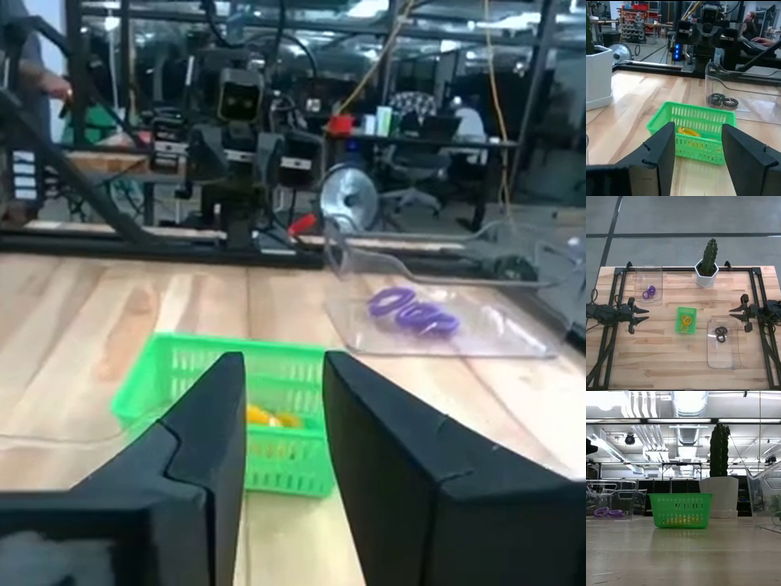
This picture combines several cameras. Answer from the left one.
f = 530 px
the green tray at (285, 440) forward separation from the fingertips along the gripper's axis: 0.160 meters
